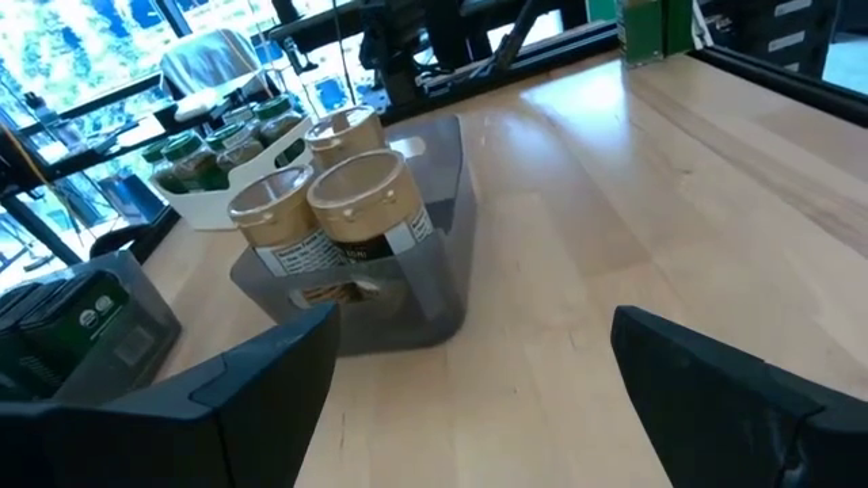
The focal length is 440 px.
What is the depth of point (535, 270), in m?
0.304
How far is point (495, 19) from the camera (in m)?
0.864
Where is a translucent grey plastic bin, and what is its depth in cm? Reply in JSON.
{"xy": [411, 319], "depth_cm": 26.6}
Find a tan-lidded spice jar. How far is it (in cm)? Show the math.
Position in the image: (347, 134)
Opposite edges: (310, 147), (379, 123)
Size in pixels = sqrt((379 - 310)^2 + (147 - 123)^2) = 73 px
Physical size: about 5.3 cm
Distance from the camera = focal length * physical size / size in pixels = 440 * 5.3 / 73 = 31.9 cm
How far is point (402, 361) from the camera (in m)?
0.278
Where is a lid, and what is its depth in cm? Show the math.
Position in the image: (185, 144)
Opposite edges: (164, 155), (199, 138)
Size in pixels = sqrt((199 - 164)^2 + (155 - 138)^2) = 39 px
Physical size: about 4.5 cm
Distance from the camera = focal length * physical size / size in pixels = 440 * 4.5 / 39 = 50.8 cm
